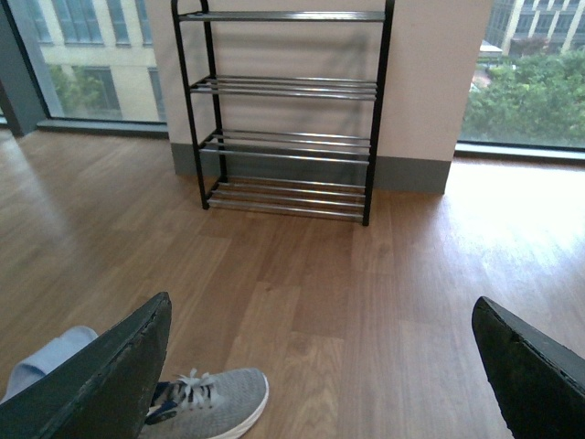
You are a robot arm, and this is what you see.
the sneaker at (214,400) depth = 57 cm
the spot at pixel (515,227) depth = 106 cm
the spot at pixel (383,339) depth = 72 cm
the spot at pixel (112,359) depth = 7 cm
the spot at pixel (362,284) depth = 86 cm
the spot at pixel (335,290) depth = 84 cm
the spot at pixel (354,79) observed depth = 107 cm
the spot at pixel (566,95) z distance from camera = 139 cm
